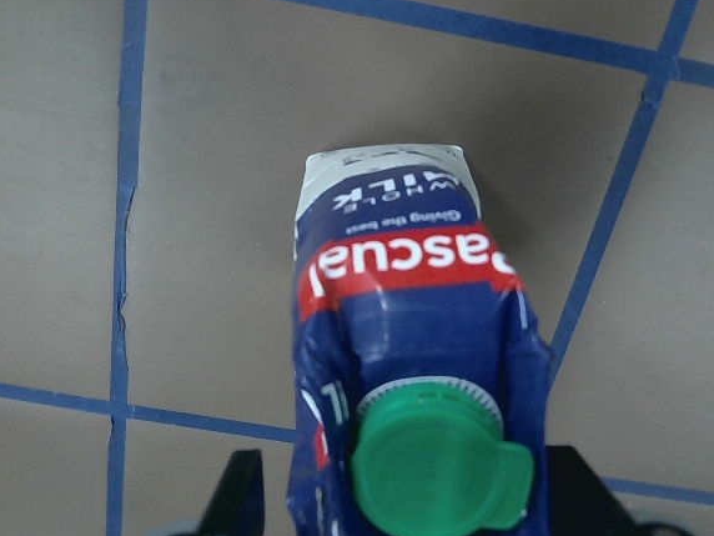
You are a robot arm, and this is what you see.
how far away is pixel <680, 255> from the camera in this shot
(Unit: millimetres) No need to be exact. around 297 mm
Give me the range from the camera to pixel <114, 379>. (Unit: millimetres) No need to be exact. around 332 mm
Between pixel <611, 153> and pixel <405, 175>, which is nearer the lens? pixel <405, 175>
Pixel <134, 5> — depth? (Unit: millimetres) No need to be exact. around 254 mm
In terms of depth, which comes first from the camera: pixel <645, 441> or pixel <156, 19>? pixel <156, 19>
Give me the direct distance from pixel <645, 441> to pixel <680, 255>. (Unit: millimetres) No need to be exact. around 119 mm
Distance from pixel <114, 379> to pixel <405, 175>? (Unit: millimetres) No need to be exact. around 246 mm
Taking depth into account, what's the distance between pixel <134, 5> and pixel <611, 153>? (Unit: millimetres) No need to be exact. around 229 mm
